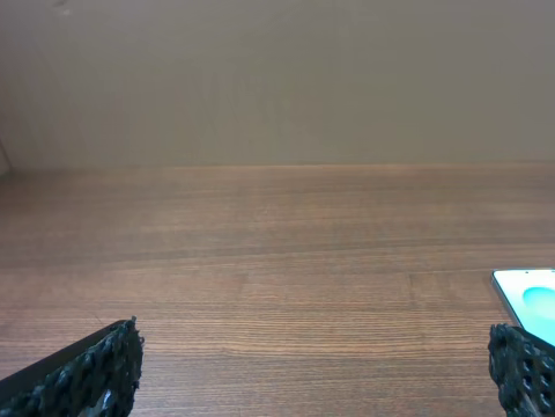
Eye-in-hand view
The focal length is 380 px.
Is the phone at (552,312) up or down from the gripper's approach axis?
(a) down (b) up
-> a
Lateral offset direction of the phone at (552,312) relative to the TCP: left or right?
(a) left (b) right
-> b
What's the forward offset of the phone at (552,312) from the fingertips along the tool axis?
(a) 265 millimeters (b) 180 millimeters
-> b
